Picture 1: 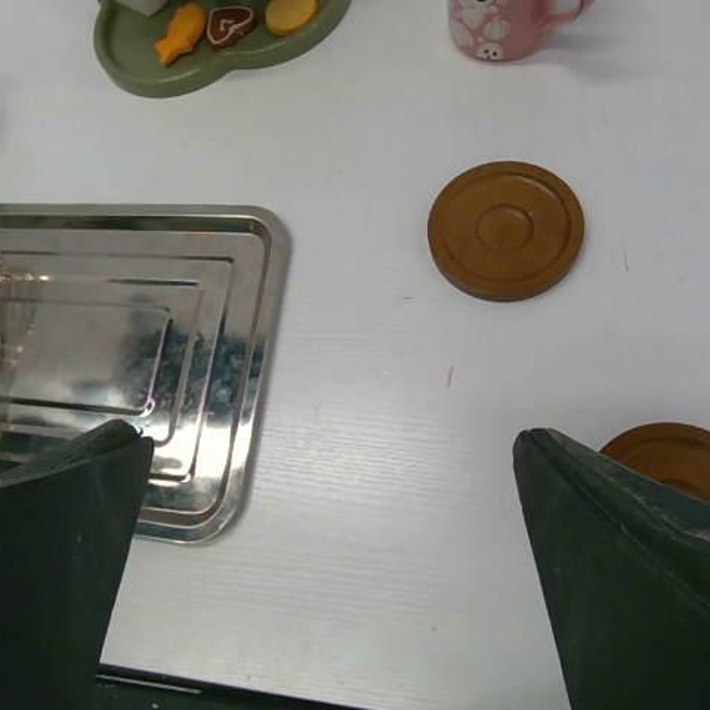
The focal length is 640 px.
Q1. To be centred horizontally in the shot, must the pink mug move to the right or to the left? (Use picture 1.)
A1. Left

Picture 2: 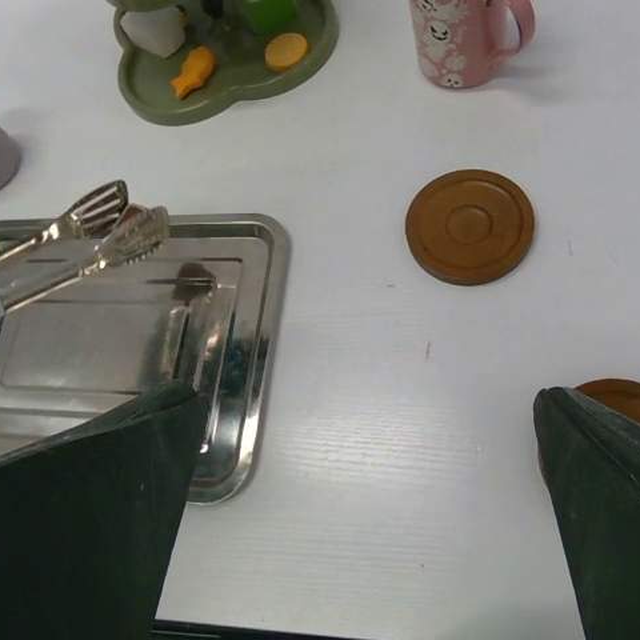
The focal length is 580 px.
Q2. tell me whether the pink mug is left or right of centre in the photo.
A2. Right

